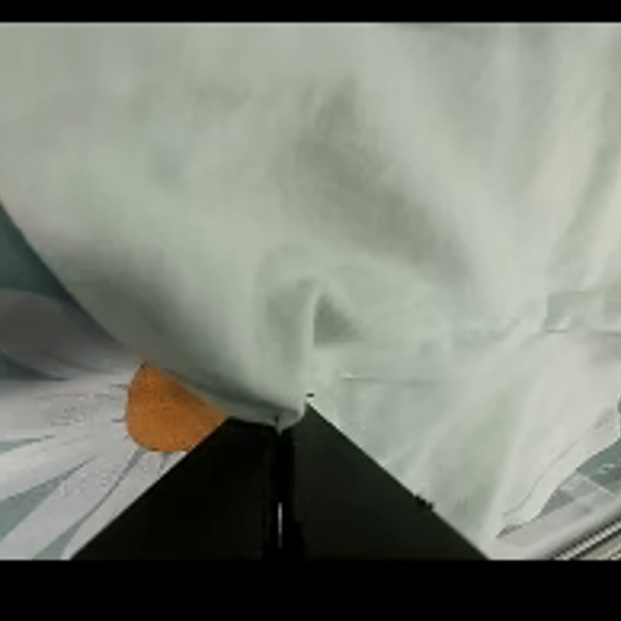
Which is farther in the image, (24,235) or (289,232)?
(289,232)

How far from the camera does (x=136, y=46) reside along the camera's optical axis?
117 millimetres

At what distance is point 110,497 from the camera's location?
177 millimetres

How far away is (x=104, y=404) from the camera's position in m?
0.16

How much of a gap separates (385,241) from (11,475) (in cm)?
9.6

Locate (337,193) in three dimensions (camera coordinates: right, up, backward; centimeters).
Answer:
(0.6, 2.5, -16.2)

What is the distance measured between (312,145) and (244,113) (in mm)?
18

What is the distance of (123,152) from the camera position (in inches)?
4.92

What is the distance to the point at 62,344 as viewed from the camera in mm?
141

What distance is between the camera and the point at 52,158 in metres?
0.12

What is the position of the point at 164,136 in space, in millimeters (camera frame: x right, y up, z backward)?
(-25, 29, -129)

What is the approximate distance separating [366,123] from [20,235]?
0.07 meters

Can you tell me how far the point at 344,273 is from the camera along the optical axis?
0.573 feet

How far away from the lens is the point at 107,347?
5.86 inches

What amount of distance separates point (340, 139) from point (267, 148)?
0.02 meters

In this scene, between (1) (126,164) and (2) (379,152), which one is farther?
(2) (379,152)

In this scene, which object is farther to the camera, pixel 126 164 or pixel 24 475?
pixel 24 475

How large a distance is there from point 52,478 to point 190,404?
33 millimetres

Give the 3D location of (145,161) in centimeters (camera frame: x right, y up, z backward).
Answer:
(-2.8, 2.5, -12.9)

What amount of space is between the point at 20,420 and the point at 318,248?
0.07m

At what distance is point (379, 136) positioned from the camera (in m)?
0.16
